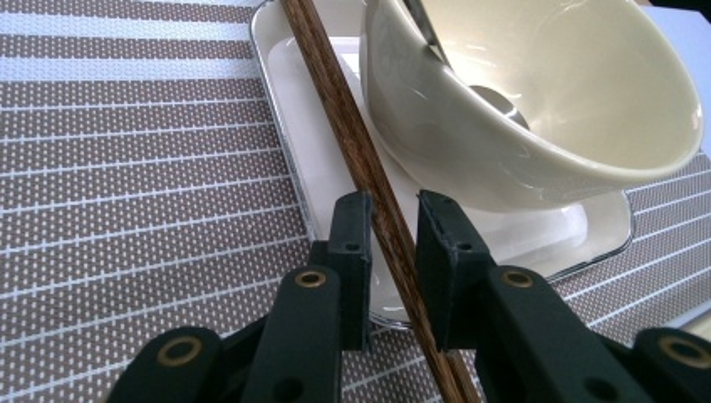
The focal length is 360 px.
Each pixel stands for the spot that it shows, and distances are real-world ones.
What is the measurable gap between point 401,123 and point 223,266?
73 mm

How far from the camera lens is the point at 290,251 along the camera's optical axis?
126 millimetres

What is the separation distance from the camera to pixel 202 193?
126 millimetres

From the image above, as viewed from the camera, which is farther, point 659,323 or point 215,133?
point 659,323

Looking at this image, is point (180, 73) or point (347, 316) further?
point (180, 73)

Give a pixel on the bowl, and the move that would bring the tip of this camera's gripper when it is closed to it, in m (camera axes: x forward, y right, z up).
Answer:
(544,108), offset (0.061, 0.080, 0.051)

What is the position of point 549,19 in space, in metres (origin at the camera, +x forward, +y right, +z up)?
(0.159, 0.086, 0.080)

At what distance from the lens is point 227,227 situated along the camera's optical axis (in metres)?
0.123

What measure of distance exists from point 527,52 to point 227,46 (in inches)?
5.43

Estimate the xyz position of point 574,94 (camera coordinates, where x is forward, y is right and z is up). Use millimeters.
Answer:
(163, 99, 48)

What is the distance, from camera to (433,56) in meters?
0.087

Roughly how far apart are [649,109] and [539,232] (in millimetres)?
62

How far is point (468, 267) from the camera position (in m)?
0.069

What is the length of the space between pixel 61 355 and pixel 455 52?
18.1cm

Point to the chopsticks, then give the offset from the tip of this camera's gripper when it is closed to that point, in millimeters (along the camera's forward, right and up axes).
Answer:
(336,101), offset (16, -17, 42)

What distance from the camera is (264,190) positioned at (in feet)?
0.438

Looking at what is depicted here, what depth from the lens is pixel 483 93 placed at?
0.170 meters

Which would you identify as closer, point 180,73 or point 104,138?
point 104,138

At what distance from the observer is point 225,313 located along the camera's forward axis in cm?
11.0
